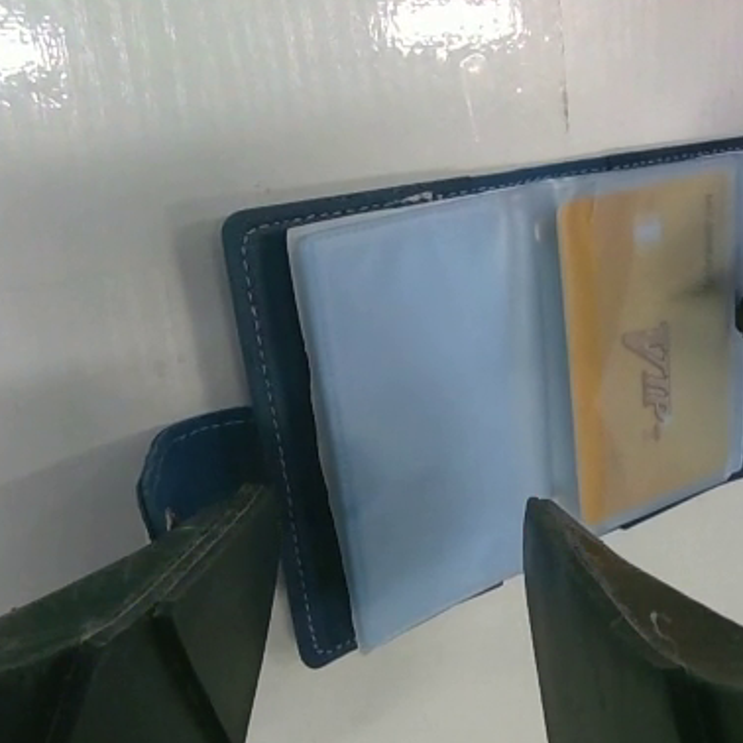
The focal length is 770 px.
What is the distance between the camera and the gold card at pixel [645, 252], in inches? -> 7.7
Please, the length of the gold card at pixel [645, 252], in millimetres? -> 85
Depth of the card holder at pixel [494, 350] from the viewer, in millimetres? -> 179
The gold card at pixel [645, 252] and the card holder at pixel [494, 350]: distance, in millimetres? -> 50
